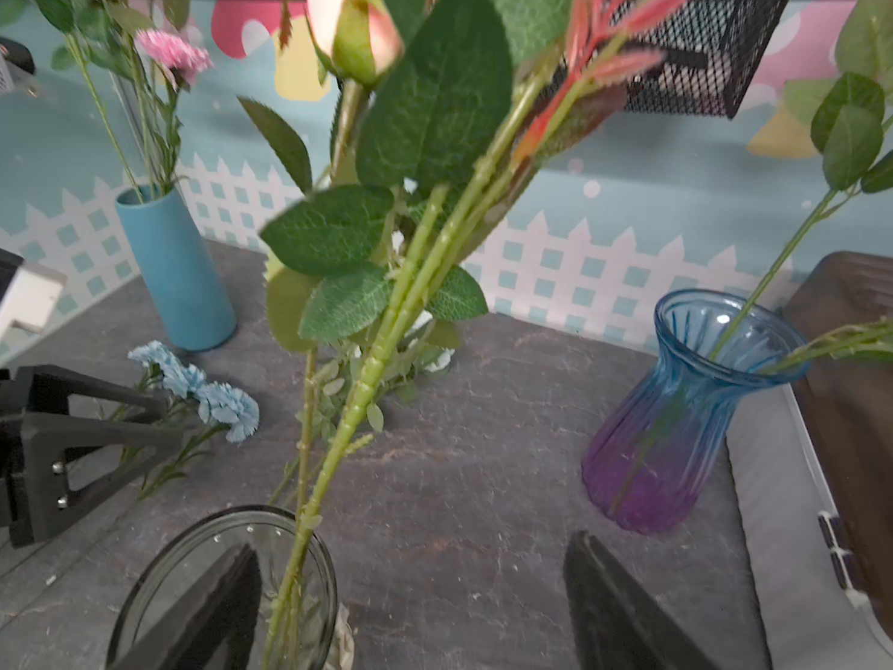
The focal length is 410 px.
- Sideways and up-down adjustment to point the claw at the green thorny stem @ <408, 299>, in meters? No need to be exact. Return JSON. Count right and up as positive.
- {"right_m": 0.00, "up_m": 0.04}
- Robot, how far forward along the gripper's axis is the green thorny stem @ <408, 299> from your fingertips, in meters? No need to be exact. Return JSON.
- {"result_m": 0.06}
